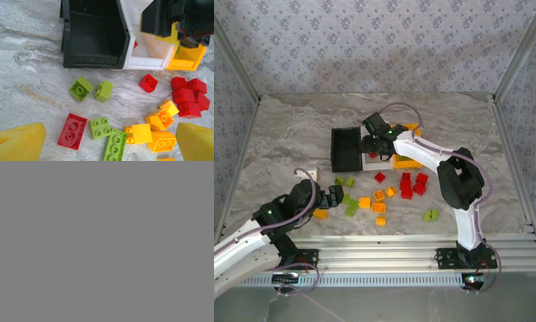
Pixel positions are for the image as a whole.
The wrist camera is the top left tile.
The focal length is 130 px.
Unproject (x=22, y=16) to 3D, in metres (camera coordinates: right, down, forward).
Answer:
(-0.180, -0.133, 0.269)

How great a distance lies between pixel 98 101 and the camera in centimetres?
25.9

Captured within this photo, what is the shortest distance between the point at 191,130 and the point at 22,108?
0.748 ft

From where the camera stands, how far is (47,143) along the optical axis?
202 millimetres

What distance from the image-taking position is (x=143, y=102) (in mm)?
300

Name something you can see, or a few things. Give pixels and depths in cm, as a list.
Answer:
- legos (160,119): 25.3 cm
- black bin (93,36): 31.8 cm

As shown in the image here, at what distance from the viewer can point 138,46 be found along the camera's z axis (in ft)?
1.194

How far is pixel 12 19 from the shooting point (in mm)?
259

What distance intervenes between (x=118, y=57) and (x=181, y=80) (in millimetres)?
200

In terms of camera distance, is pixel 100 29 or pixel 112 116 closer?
pixel 112 116

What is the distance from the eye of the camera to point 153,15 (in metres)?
0.207

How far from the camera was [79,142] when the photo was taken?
0.647 ft

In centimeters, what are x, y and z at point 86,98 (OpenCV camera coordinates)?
(-4.3, 3.5, 25.3)

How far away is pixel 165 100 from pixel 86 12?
0.959ft

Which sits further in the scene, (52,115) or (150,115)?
(150,115)

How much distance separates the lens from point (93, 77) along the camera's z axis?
277mm

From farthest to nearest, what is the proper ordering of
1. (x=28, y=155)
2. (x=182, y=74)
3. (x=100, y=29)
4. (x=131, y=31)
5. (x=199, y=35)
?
(x=182, y=74), (x=100, y=29), (x=131, y=31), (x=199, y=35), (x=28, y=155)

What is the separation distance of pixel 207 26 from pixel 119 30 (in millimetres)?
151
